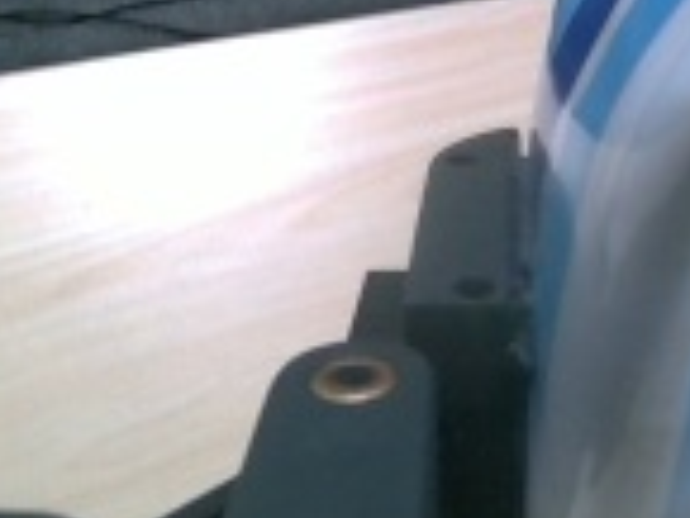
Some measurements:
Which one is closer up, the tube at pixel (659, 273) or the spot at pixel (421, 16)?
the tube at pixel (659, 273)
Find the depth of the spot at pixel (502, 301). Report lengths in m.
0.079 meters
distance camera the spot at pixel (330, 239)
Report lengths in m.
0.377 meters
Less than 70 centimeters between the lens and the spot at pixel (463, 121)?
yes
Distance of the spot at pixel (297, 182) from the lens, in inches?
15.5 inches
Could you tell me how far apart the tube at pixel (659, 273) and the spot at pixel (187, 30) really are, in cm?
149.5 centimeters
